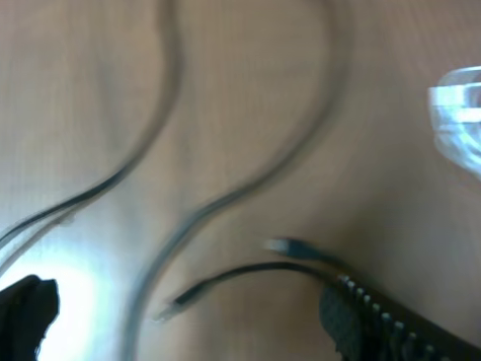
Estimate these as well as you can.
[request] What is the lateral distance, with direction, from the gripper tips to the white coil seen at (x=467, y=144), in cm?
[reply] 21.6 cm right
[request] How much further along its pointing direction must the tool tip go to reach the level of the white coil seen at (x=467, y=144), in cm?
[reply] 17.1 cm
